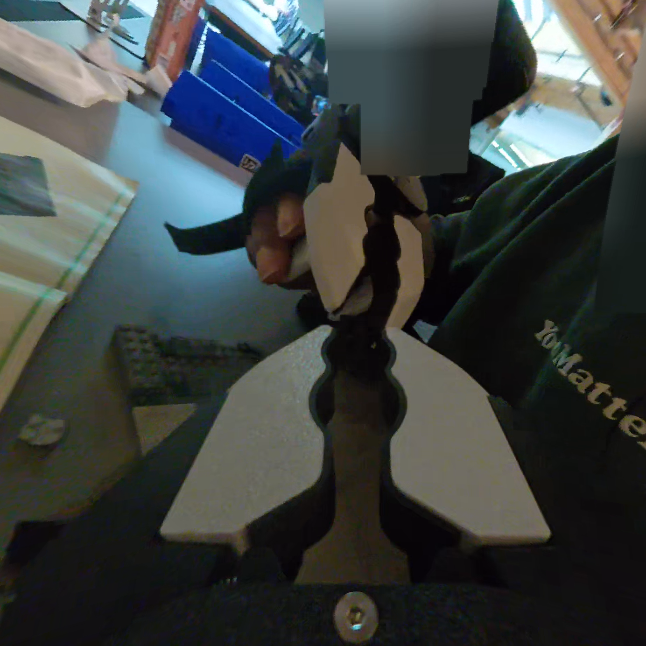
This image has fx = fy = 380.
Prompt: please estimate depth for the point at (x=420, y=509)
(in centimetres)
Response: Estimated at 6.3 cm.

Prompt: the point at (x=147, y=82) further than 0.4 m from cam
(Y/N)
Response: Y

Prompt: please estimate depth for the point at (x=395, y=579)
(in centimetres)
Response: Estimated at 20.9 cm.

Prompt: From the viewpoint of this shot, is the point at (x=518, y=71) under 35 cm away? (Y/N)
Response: Y

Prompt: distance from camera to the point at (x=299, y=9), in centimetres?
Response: Its depth is about 462.1 cm.

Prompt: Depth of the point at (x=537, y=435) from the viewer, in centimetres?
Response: It's roughly 22.6 cm from the lens.

